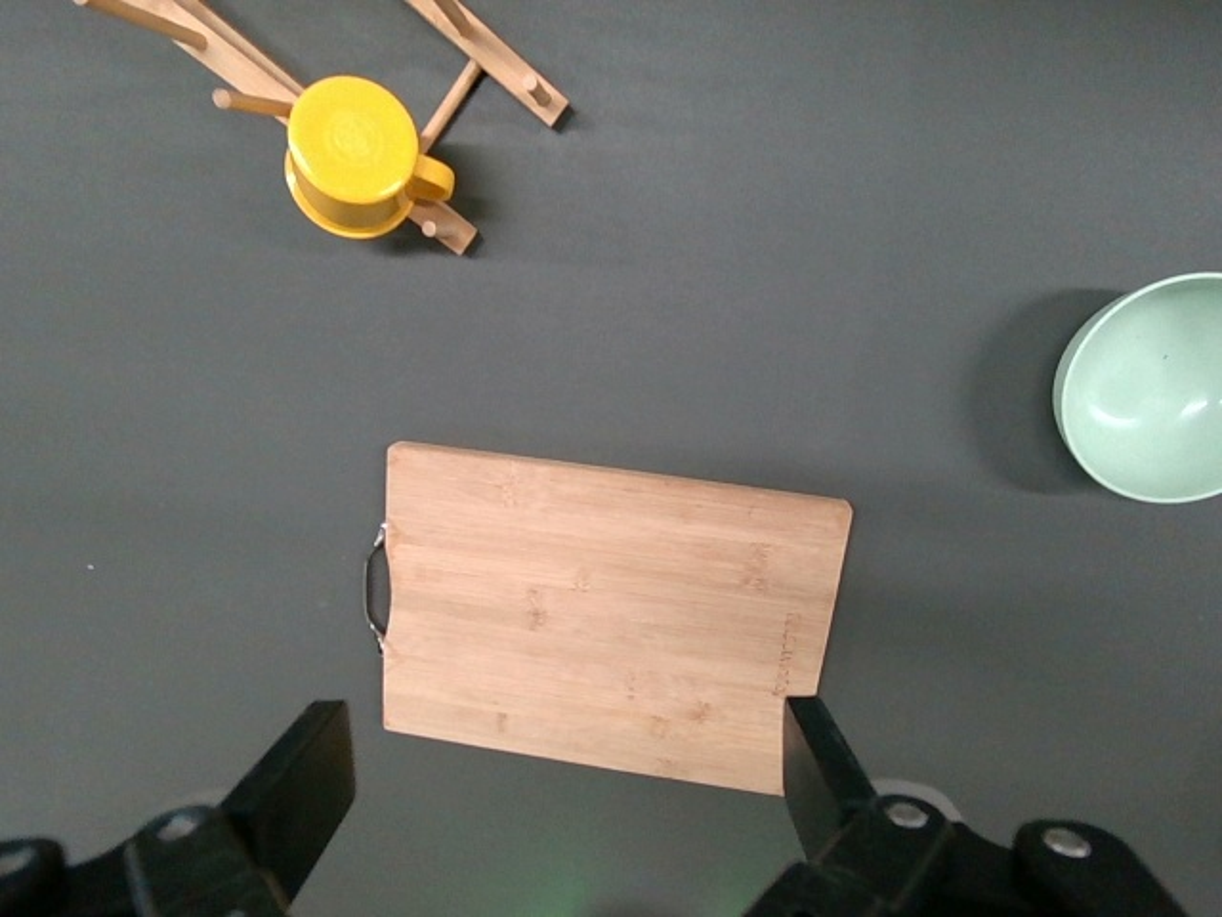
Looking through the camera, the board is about 21.5 in away.
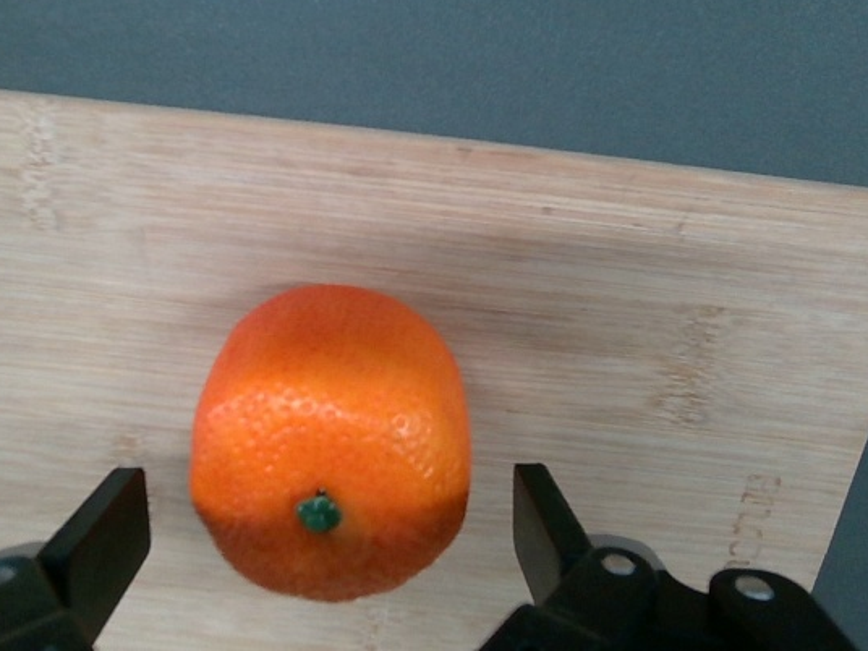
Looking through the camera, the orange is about 4.9 in away.
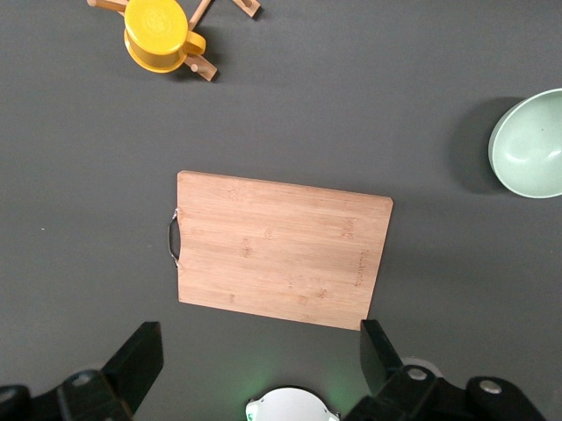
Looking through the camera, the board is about 21.6 in away.
